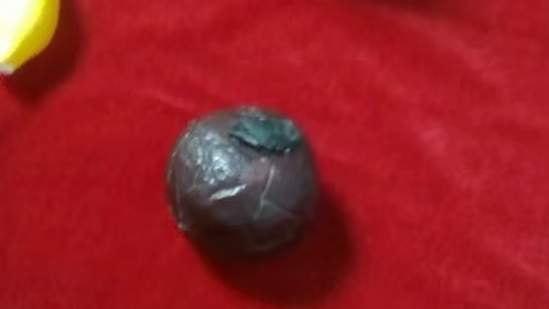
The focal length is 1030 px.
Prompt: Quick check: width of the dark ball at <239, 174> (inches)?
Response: 2.2 inches.

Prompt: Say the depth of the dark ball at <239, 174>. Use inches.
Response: 14.6 inches.

